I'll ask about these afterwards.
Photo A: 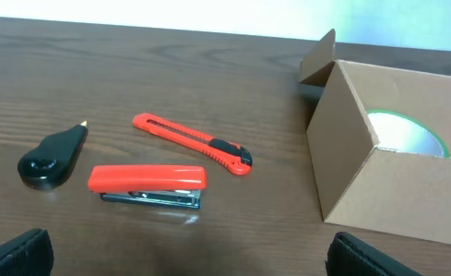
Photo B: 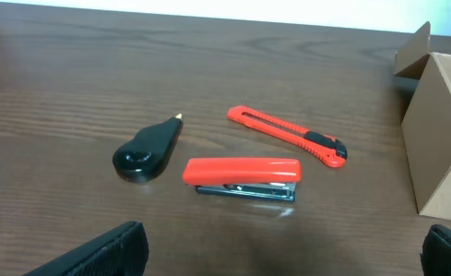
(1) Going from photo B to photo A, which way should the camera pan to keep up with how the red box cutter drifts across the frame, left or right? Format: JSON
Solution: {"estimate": "left"}
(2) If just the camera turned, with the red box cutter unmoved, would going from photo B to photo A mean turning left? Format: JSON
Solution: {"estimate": "no"}
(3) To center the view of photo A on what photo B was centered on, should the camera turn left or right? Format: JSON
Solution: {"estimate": "left"}
